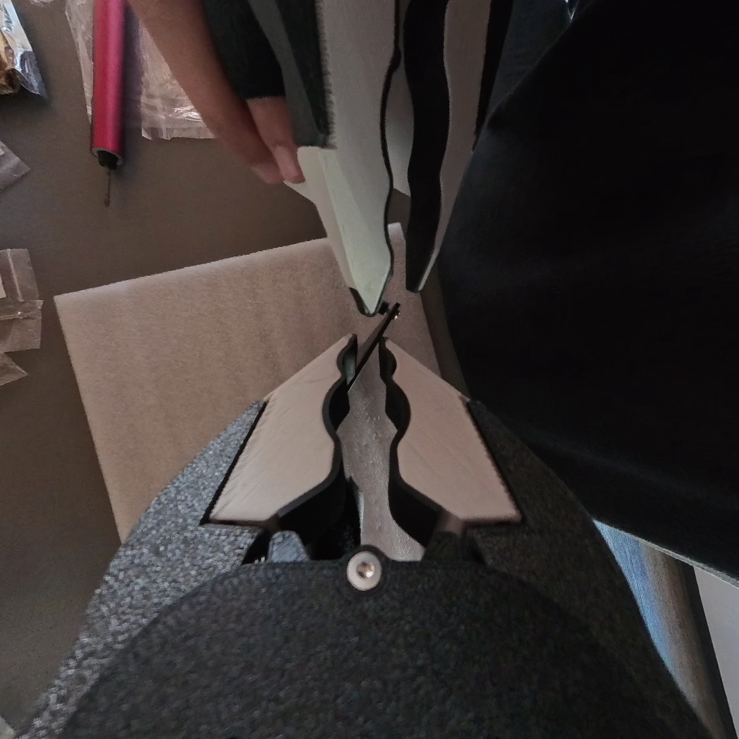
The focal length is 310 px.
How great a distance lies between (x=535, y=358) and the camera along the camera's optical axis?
0.672 feet

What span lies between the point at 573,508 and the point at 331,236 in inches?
4.10

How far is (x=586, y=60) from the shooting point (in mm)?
152

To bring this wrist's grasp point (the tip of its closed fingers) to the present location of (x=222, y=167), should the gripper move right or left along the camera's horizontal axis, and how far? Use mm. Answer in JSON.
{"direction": "left", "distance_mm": 123}

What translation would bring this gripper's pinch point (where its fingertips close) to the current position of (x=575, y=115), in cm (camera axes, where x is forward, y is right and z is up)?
(0.9, 10.7, 11.8)

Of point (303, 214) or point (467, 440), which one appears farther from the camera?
point (303, 214)

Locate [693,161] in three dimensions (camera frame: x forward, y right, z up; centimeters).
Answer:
(12.2, 12.8, 8.2)

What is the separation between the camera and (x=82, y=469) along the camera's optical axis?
0.240m

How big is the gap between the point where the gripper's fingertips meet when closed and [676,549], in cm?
18.5

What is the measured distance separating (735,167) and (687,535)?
157 mm

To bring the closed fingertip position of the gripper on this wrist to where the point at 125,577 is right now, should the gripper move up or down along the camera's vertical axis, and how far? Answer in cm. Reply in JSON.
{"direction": "down", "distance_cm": 5.1}

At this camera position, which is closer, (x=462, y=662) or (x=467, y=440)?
(x=462, y=662)

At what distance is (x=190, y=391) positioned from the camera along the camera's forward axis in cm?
24.9

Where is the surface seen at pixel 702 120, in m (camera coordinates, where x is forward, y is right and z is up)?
(0.118, 0.127, 0.095)

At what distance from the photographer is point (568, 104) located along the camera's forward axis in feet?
0.541

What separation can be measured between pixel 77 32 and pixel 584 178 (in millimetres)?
393

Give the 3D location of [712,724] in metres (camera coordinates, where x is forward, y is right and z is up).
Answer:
(1.477, 1.634, -1.691)

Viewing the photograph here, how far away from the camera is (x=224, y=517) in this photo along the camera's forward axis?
0.064 m

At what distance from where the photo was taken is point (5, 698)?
0.757ft

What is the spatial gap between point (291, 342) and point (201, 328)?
7.3cm

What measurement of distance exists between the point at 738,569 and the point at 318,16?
0.801 ft

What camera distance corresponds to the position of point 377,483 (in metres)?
0.263

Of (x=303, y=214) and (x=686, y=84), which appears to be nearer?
(x=686, y=84)

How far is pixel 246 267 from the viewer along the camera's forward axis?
0.842 feet

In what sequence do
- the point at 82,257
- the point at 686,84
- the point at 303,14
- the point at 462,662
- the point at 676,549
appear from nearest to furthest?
1. the point at 462,662
2. the point at 303,14
3. the point at 686,84
4. the point at 676,549
5. the point at 82,257

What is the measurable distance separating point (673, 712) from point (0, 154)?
1.412 ft

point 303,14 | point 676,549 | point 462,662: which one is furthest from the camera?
point 676,549
